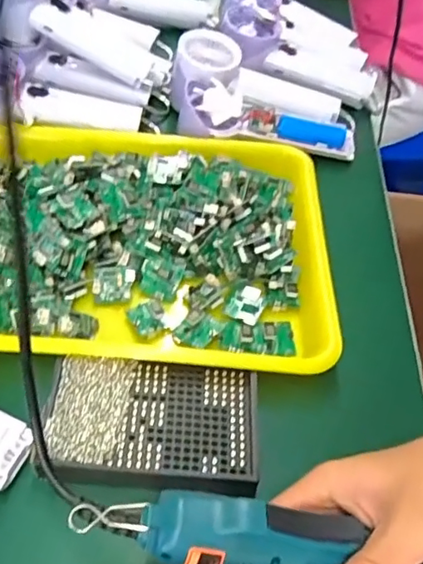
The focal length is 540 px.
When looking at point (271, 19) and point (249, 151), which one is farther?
point (271, 19)

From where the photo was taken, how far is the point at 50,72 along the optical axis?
1.804ft

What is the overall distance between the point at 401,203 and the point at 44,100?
0.71 m

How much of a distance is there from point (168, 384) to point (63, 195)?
16.8cm

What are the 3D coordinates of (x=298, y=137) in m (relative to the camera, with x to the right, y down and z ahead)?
(0.083, -0.137, 0.546)

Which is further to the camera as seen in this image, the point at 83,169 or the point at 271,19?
the point at 271,19

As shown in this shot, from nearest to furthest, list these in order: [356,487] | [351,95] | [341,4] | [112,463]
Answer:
[356,487] < [112,463] < [351,95] < [341,4]

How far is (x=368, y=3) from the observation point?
0.88 meters

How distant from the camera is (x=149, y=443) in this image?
0.33 meters

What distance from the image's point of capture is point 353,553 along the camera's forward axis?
0.825 feet

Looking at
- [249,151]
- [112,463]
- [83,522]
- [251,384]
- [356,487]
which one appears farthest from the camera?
[249,151]

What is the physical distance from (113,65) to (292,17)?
237mm

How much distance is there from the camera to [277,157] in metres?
0.52

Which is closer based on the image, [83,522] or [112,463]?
[83,522]

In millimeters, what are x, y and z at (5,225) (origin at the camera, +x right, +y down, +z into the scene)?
(-160, -43, 412)

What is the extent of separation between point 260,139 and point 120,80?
0.505ft

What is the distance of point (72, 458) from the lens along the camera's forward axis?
315 millimetres

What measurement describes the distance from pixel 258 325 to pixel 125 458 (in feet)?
0.47

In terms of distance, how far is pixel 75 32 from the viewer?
52.5 cm

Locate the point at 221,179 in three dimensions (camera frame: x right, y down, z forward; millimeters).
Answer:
(7, -84, 463)

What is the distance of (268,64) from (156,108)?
127 millimetres

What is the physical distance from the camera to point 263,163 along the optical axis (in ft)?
1.70

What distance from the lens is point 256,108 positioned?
553 millimetres
